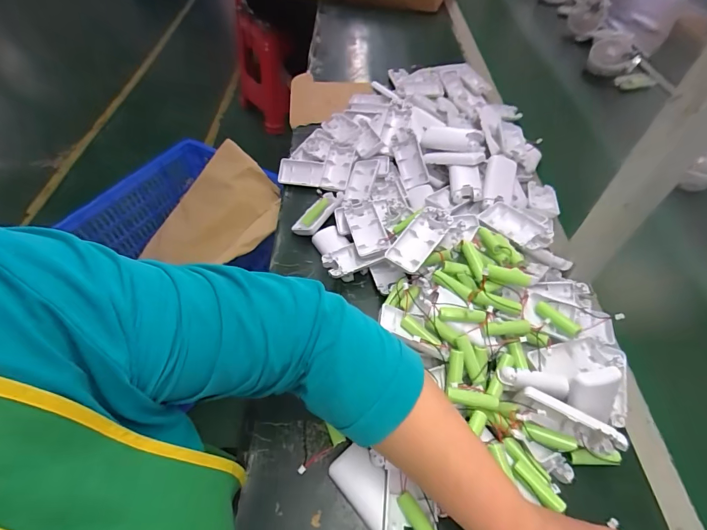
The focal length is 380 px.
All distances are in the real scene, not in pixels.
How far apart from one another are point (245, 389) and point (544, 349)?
0.305 meters

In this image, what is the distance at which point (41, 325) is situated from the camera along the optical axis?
18.6 cm

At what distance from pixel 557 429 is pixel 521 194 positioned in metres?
0.340

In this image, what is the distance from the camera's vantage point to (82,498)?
19.1 cm

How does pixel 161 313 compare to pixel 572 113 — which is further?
pixel 572 113

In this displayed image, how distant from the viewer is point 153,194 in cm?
132.6

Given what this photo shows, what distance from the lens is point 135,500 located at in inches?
8.49

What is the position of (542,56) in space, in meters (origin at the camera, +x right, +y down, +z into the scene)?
(0.546, -0.600, 1.093)

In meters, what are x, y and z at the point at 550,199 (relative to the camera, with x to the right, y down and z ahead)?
(0.319, -0.106, 0.613)

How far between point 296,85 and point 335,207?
49.2 cm

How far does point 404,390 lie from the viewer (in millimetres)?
292

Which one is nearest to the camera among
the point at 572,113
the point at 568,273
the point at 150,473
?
the point at 150,473

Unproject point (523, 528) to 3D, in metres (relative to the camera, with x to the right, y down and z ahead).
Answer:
(0.123, 0.190, 0.273)

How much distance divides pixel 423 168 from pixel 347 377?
41.5 cm

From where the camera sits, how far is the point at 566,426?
37.5cm

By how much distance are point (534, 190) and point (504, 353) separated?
34.5 cm

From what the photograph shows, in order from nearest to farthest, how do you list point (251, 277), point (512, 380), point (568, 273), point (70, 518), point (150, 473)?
point (70, 518), point (150, 473), point (251, 277), point (512, 380), point (568, 273)

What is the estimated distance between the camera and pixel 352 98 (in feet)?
2.565

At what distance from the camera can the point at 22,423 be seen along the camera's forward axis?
0.174 meters

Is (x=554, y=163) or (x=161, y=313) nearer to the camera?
(x=161, y=313)

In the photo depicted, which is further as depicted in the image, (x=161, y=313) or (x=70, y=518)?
(x=161, y=313)

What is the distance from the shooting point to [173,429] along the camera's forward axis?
0.868ft

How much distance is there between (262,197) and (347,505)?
0.960 meters
